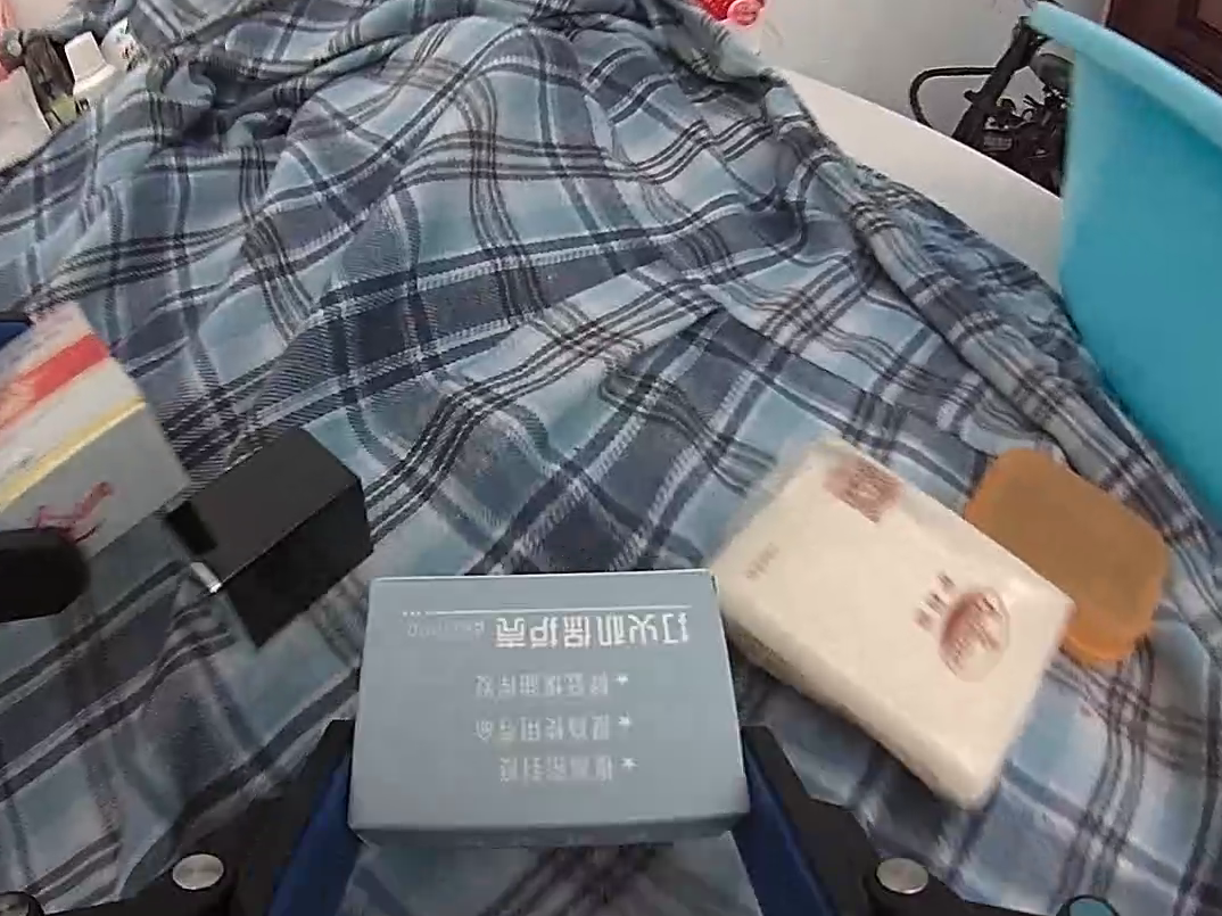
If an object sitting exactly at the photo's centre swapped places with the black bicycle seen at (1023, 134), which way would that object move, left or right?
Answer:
right
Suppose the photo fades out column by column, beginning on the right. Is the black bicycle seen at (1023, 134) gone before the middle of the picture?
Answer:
yes
